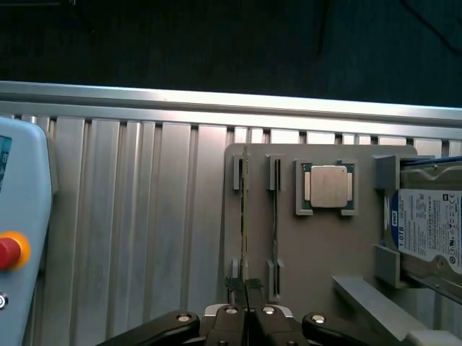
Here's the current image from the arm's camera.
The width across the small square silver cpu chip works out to 4.2cm.
